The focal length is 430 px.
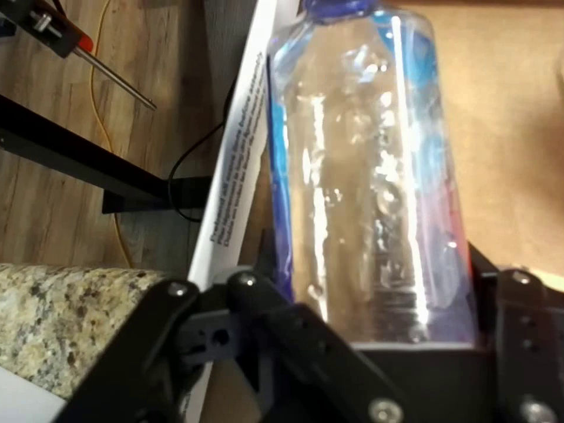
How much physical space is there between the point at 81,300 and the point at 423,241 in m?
0.167

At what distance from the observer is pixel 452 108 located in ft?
0.655

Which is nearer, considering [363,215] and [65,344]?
[363,215]

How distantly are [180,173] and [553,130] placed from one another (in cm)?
102.1

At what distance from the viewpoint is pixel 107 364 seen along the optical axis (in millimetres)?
88

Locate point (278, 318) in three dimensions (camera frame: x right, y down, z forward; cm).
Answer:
(-0.1, 2.4, 9.7)

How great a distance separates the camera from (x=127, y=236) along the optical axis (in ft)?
3.798

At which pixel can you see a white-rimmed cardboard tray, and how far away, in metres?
(241,147), 0.186 metres

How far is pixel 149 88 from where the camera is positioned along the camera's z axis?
1227mm

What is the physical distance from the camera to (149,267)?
3.657ft

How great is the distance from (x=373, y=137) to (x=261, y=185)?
0.065 metres

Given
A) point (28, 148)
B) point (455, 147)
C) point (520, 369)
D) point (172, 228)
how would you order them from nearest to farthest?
1. point (520, 369)
2. point (455, 147)
3. point (28, 148)
4. point (172, 228)

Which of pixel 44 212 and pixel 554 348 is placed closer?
pixel 554 348

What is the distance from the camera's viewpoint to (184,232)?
1.115 m

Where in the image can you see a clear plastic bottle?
(361, 176)

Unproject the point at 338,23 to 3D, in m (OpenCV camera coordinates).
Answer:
(0.022, -0.074, 0.168)

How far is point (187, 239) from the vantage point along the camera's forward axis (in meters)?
1.106

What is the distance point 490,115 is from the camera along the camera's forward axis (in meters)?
0.194

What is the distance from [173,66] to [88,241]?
1.792 feet
